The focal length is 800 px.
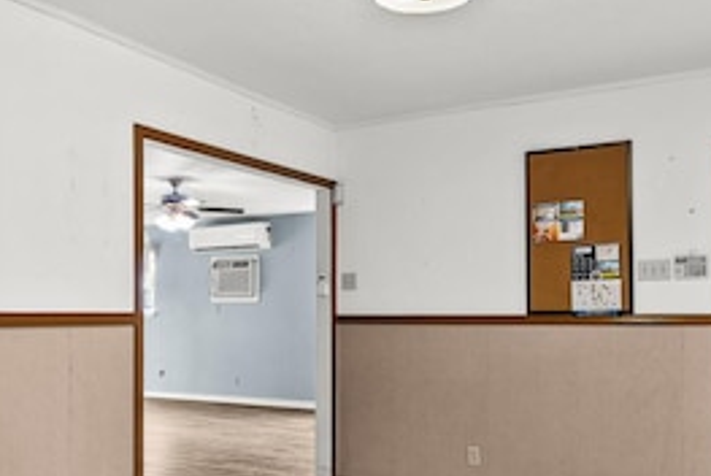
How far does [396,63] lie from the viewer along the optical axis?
4.42 metres

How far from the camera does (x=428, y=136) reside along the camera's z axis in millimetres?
5432

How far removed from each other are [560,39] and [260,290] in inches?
271

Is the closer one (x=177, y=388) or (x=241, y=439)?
(x=241, y=439)

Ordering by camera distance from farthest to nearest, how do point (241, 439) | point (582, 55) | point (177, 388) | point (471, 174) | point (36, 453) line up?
point (177, 388), point (241, 439), point (471, 174), point (582, 55), point (36, 453)

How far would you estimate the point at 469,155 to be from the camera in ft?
17.3

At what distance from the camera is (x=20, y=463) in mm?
3169

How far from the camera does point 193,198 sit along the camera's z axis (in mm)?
9195

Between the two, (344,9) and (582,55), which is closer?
(344,9)

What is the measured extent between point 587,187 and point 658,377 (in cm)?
116

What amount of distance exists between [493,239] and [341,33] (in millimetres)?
1790

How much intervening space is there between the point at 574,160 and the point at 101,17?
110 inches

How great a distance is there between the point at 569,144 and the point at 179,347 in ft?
24.2

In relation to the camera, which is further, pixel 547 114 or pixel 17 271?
pixel 547 114

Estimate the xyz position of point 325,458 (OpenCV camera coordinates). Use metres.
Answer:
(-0.22, 1.57, 5.54)

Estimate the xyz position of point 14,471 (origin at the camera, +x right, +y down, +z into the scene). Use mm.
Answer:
(-1413, 969, 3143)

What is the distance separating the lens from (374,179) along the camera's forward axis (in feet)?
18.4

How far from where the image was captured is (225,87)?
15.4ft

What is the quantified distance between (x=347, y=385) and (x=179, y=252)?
616 cm

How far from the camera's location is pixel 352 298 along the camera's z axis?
5.59 meters

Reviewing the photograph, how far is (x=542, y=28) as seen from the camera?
3.95 meters

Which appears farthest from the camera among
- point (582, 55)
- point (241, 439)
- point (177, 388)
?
point (177, 388)

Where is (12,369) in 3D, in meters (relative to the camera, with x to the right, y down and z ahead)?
(-1.42, 0.54, 3.18)
